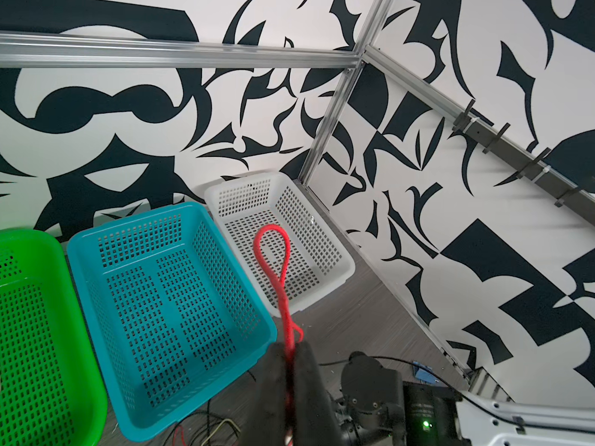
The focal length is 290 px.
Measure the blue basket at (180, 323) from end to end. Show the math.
Real span ≈ 35.4 cm
Endpoints: (142, 214), (205, 402)
Span in the image = √((205 - 142)² + (402 - 214)²) = 198 px
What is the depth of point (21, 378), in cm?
44.8
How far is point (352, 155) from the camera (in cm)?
90.2
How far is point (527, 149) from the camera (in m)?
0.574
